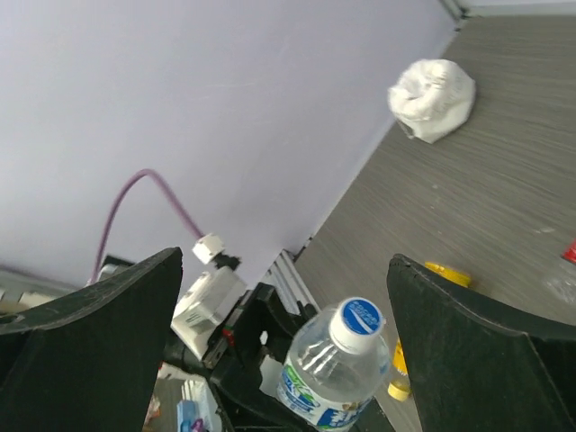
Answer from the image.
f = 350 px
What's the actual width across the blue-white label at x=363, y=317?
2.6 cm
